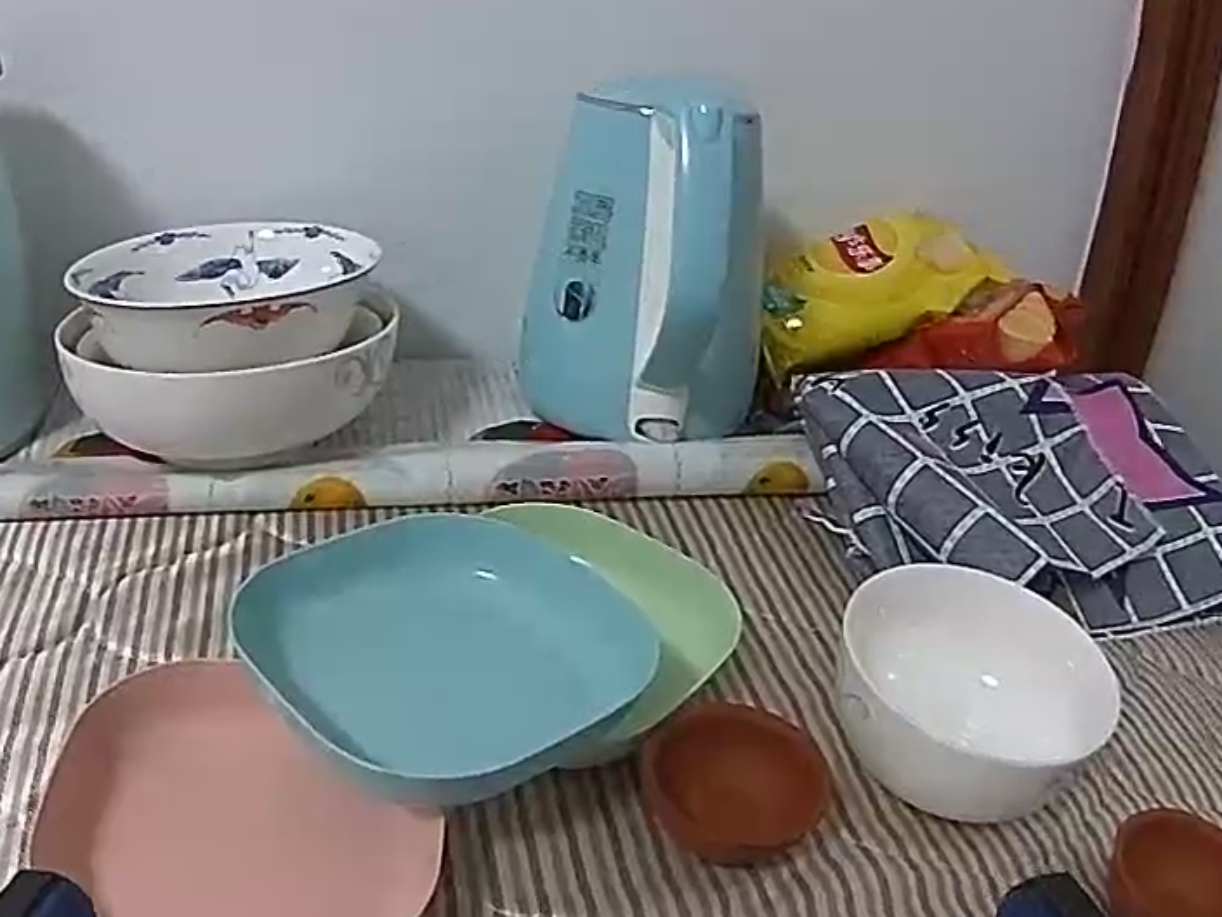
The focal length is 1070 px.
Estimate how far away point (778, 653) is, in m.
0.49
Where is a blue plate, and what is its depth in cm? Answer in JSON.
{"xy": [441, 657], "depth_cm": 41.5}
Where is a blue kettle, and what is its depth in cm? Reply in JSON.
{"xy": [655, 252], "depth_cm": 54.6}
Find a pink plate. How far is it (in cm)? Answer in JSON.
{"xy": [236, 848], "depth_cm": 36.2}
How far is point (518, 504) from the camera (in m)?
0.56
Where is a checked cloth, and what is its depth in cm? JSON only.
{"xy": [1031, 478], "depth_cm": 56.5}
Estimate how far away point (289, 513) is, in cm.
54.2
